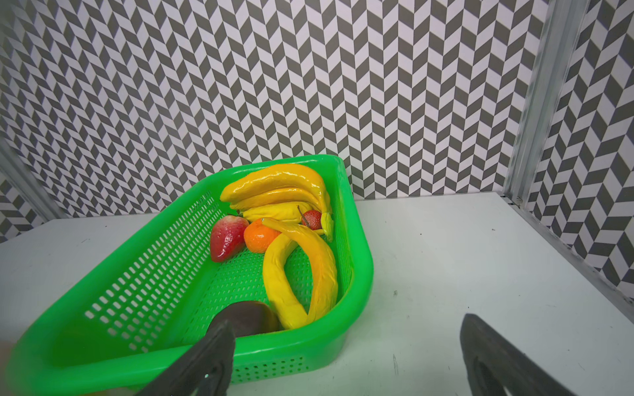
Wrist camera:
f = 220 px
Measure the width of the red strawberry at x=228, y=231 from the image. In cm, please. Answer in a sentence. A gripper closing on the red strawberry at x=228, y=231 needs an opening of about 5.1 centimeters.
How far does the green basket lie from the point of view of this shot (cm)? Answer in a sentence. The z-distance from the camera to the green basket is 23.9 centimeters.
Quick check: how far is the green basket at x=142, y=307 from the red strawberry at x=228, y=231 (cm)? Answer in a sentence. The green basket at x=142, y=307 and the red strawberry at x=228, y=231 sit about 12.6 centimeters from each other.
